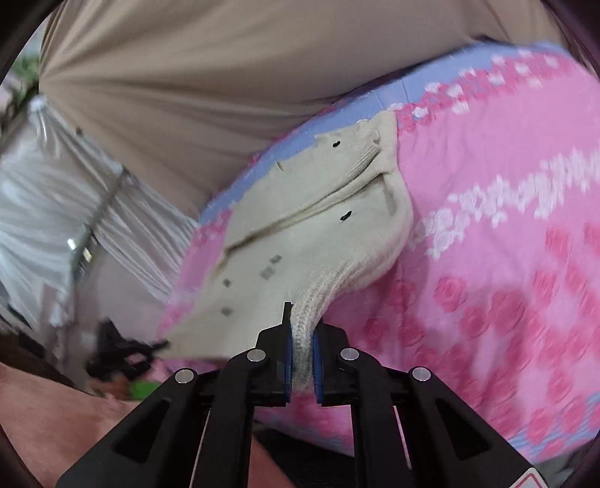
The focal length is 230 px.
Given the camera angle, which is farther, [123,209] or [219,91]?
[123,209]

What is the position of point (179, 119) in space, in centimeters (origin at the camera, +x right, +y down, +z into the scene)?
(-43.3, -43.7, 62.0)

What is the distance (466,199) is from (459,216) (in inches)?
1.06

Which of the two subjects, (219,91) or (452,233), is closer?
(452,233)

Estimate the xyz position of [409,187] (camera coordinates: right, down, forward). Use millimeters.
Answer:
(145, -85, 295)

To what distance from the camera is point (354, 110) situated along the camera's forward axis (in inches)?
19.27

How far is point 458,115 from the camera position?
0.908 ft

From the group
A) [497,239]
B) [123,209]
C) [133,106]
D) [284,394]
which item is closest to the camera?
[284,394]

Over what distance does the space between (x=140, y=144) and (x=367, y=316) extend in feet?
3.066

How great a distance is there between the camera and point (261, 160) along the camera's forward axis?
0.742m

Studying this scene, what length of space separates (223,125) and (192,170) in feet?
0.836

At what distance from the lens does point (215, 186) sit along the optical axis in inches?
36.21

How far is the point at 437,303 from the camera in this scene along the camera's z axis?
205 millimetres

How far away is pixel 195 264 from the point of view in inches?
29.23

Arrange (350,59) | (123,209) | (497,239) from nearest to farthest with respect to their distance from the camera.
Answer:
(497,239) → (350,59) → (123,209)

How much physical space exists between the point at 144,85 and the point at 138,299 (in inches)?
30.81

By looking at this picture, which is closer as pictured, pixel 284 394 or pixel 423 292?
pixel 284 394

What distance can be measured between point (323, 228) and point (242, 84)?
506 mm

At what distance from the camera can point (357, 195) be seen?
0.323 meters

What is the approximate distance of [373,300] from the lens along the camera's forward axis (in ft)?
0.846

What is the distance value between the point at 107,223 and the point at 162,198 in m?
0.267

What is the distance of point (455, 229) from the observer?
0.223 m

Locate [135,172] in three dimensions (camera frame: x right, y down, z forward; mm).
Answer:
(-664, -294, 695)
